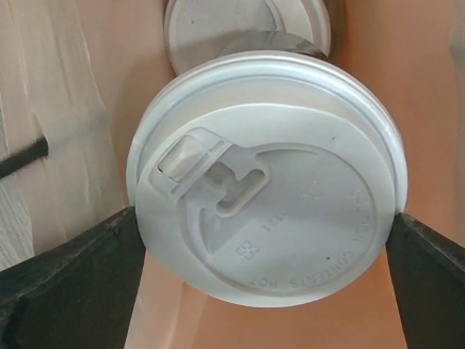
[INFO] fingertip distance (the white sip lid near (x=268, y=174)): 0.023m
